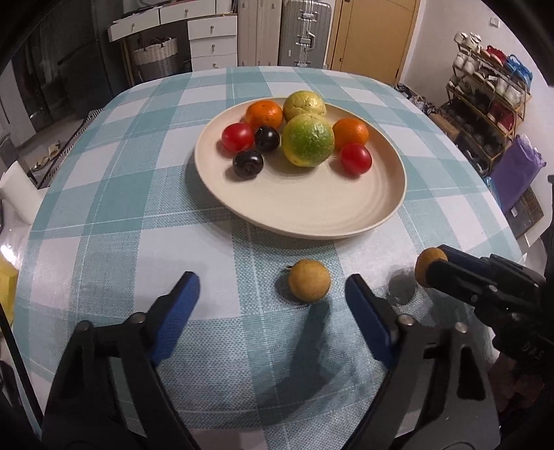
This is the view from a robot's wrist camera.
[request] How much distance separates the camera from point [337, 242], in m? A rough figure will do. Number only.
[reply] 0.18
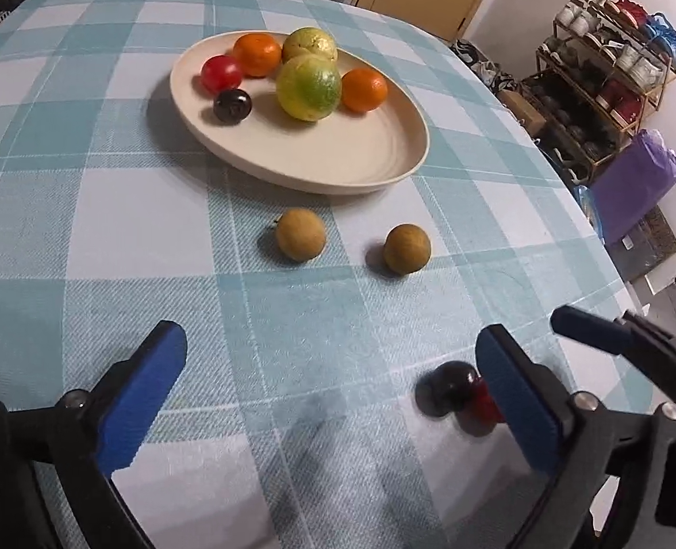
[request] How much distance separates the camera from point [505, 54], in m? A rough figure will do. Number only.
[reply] 2.12
